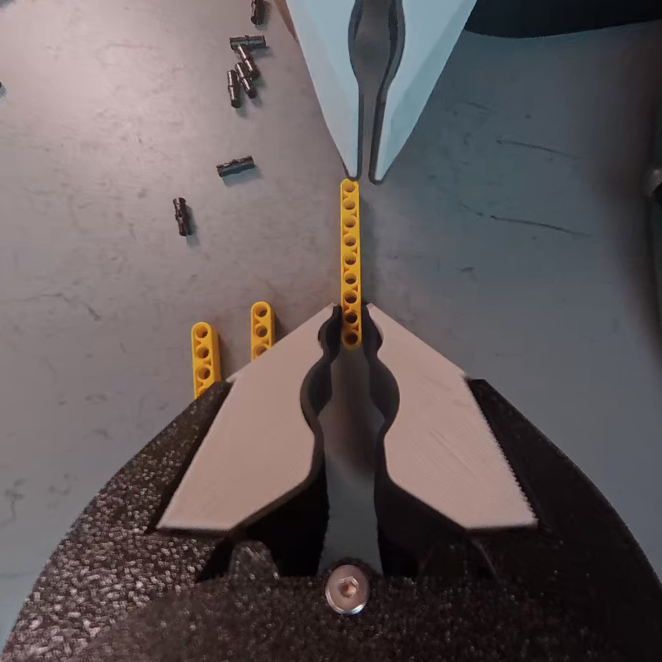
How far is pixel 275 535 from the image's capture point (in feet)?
0.217

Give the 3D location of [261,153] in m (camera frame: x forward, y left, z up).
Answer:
(0.176, 0.030, 0.079)

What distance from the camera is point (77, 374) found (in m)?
0.158

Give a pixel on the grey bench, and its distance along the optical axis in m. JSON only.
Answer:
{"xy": [78, 214], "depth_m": 0.175}

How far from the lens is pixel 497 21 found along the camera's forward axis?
0.576 ft

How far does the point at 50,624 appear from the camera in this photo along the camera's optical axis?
0.053m

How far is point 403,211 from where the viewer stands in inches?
6.49

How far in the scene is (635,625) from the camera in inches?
1.85

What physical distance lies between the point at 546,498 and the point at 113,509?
0.077 metres

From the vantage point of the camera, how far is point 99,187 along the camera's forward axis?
178mm

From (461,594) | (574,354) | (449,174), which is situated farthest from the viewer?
(449,174)

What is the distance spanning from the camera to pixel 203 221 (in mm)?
170

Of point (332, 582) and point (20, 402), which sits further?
point (20, 402)

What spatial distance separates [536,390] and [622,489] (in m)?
0.047

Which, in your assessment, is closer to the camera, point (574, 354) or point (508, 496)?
point (508, 496)

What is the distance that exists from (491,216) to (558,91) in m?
0.072

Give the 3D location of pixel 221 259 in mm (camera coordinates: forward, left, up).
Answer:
(166, 45, 30)

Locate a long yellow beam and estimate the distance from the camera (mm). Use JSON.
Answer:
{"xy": [350, 259], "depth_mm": 156}

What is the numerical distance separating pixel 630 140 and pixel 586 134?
0.063ft
